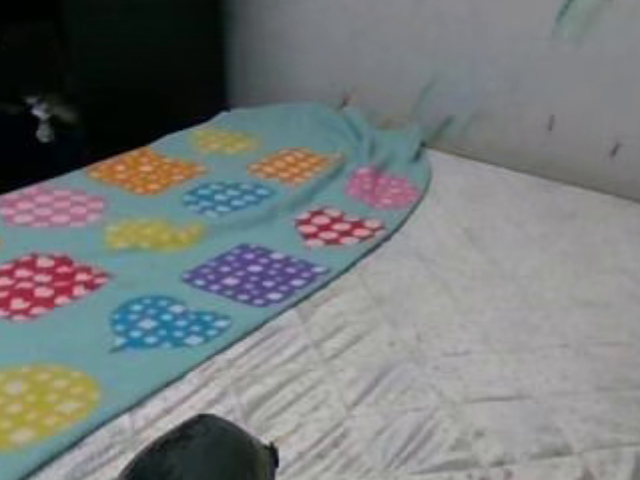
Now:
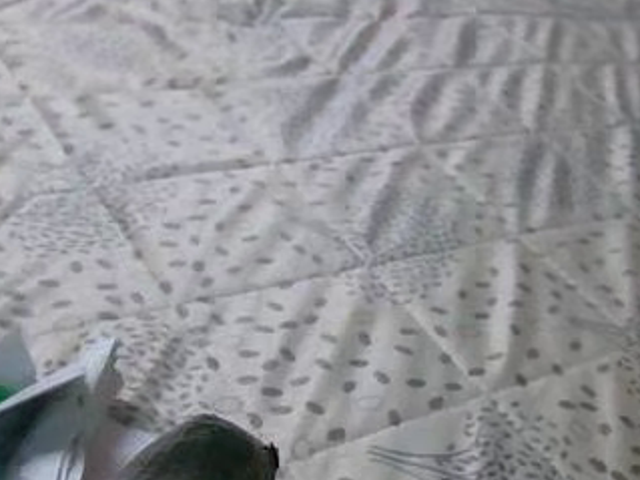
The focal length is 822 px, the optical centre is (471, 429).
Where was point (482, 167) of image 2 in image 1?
out of view
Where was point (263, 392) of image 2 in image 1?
out of view
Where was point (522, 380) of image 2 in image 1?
out of view
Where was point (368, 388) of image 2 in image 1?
out of view
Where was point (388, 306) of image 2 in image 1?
out of view
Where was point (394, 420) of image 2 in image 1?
out of view
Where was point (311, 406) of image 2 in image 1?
out of view
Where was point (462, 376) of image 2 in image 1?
out of view
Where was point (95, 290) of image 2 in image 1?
out of view
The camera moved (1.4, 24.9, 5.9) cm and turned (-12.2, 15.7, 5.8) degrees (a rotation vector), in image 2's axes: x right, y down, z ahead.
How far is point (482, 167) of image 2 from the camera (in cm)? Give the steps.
Match in image 1: out of view, so can't triangulate
Depth by eye: about 50.9 cm
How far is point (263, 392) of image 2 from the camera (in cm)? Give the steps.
Match in image 1: out of view, so can't triangulate
Depth by eye: about 33.5 cm
